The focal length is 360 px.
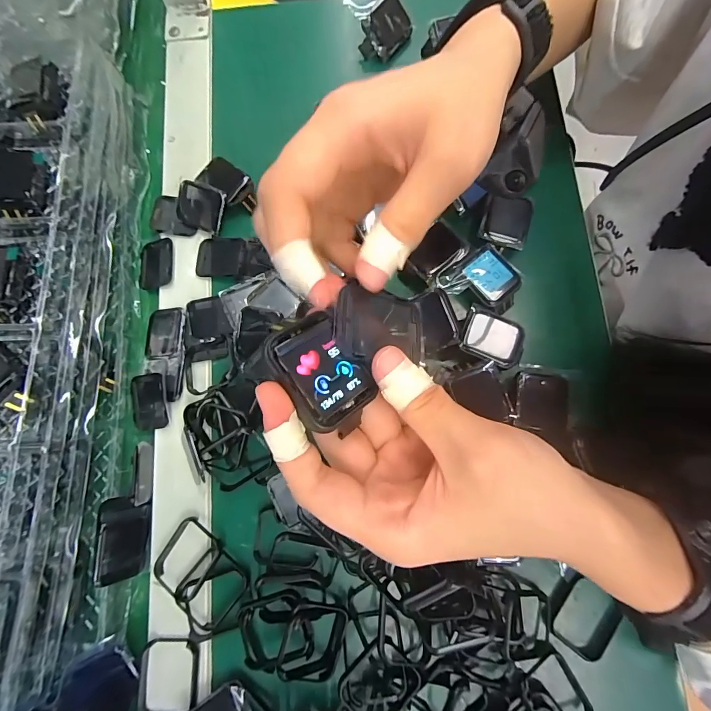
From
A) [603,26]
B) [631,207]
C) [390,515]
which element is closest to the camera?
[390,515]

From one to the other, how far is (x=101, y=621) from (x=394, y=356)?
26.5 centimetres

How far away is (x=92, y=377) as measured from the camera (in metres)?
0.266

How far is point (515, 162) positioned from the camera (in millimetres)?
195

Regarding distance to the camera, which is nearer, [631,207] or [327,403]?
[327,403]

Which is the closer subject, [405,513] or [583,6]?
[405,513]

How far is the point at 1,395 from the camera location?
0.207m

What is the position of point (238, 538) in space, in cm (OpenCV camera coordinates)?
(-8.0, 12.6, 25.1)

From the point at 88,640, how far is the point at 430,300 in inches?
12.56

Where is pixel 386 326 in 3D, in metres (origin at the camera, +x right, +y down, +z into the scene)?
(0.014, -0.013, 0.160)

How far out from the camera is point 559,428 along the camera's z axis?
0.244 meters

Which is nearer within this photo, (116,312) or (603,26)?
(603,26)

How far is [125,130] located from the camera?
303 mm

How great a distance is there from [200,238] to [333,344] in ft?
0.673

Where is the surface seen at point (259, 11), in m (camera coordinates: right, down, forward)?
(-0.091, -0.327, 0.347)

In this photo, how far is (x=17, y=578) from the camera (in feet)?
0.671

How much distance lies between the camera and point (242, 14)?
0.347m

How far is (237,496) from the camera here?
0.256m

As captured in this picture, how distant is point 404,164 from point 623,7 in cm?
19.6

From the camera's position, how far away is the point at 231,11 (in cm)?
34.3

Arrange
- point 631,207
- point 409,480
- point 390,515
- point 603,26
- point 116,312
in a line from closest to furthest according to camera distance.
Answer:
point 390,515 → point 409,480 → point 603,26 → point 631,207 → point 116,312

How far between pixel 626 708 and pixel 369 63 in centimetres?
52.9

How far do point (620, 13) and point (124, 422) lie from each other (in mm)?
415
